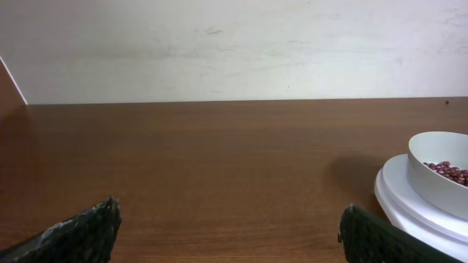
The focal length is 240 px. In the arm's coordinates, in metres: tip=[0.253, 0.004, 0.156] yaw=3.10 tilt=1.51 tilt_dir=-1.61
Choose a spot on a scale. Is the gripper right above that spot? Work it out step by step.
Scale: at (439, 229)
Where the gripper would land: below the image
Error right in the image ≈ 0.207 m
Error up in the image ≈ 0.095 m
Image right, in the arm's axes = (cos(yaw), sin(yaw)) = (cos(3.10), sin(3.10)) = (-0.999, 0.042)
Image up, in the arm's axes = (-sin(yaw), cos(yaw)) = (-0.042, -0.999)
Move = error right * image right + error up * image up = 0.207 * (-0.999, 0.042) + 0.095 * (-0.042, -0.999) = (-0.211, -0.086) m
New position = tip + move = (0.253, 0.004) + (-0.211, -0.086) = (0.042, -0.082) m
Length of the move = sqrt((-0.211)^2 + (-0.086)^2) = 0.228 m
Lined up (within 0.02 m)? 0.228 >= 0.02, so no
